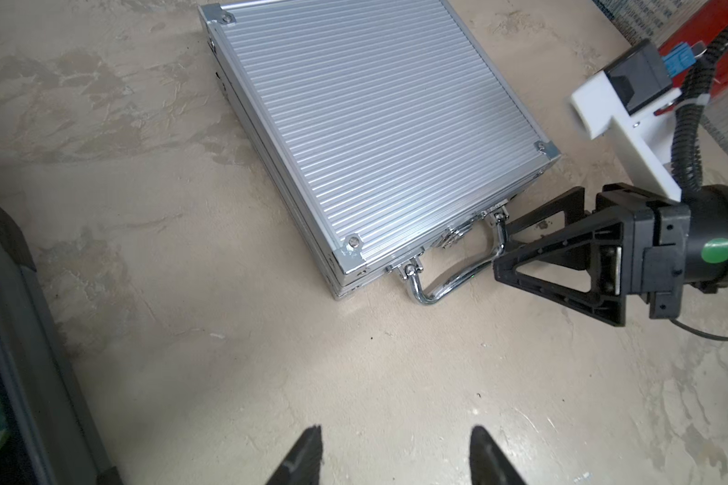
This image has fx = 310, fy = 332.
Please tell me the depth of the ribbed silver case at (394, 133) as seen from the camera. In inches, please. -> About 9 inches.
